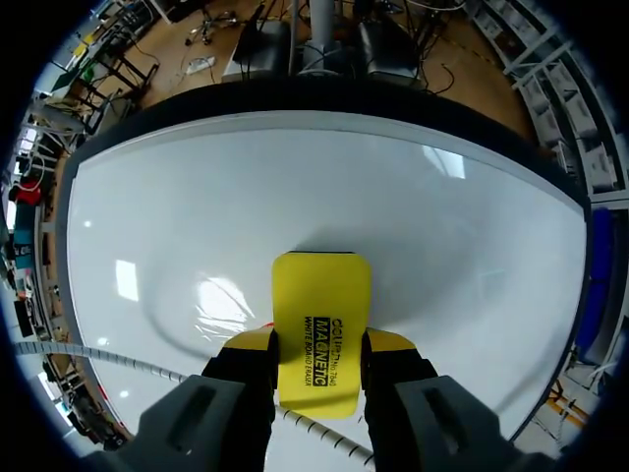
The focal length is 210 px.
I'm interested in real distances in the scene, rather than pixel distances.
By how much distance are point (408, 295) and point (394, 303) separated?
0.01 metres

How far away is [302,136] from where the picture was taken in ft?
0.42

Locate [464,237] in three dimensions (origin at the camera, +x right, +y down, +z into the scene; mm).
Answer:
(107, -2, 127)

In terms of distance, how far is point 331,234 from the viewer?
0.421 ft

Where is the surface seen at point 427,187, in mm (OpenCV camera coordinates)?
(74, -37, 127)

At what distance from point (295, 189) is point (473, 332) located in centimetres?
18.3

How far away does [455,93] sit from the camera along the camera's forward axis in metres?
0.87

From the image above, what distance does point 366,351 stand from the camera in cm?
8.4

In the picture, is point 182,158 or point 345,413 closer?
point 345,413

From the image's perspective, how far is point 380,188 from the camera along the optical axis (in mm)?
127

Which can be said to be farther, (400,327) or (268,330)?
(400,327)

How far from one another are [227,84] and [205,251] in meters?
0.15

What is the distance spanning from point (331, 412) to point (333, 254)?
0.299 ft

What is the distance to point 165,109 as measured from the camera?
0.434 ft

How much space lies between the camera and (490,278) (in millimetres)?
126

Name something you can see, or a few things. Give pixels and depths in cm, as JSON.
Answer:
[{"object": "eraser", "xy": [321, 320], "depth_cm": 9.1}, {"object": "whiteboard", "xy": [197, 196], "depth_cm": 13.0}]

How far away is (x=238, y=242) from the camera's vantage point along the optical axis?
0.13 m
